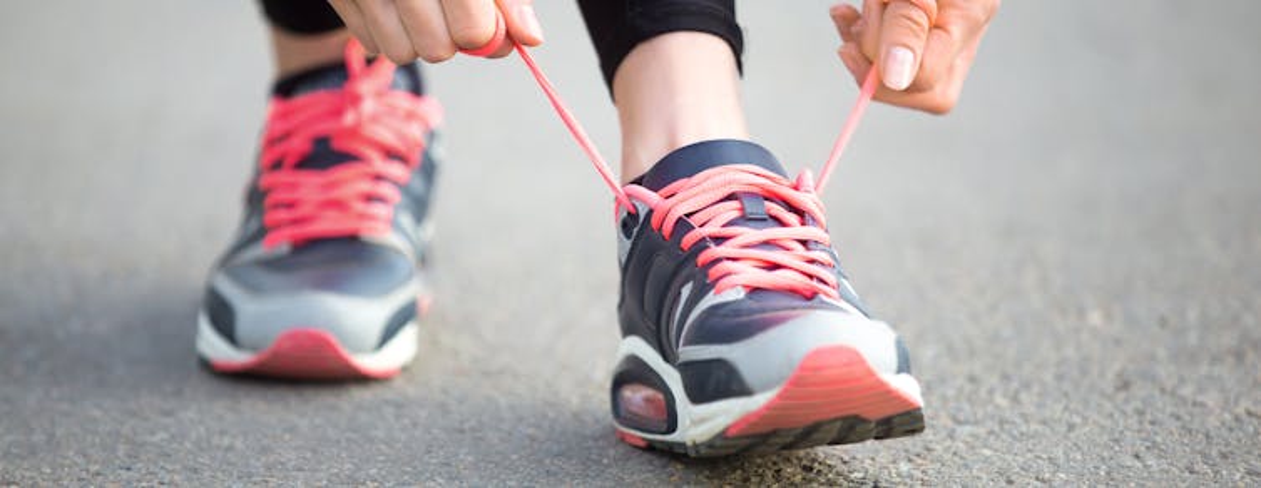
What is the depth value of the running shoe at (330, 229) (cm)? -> 92.0 cm.
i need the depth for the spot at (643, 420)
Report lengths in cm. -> 77.0 cm.
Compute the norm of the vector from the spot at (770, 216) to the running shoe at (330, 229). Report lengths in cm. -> 24.6 cm.
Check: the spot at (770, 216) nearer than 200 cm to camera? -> Yes.
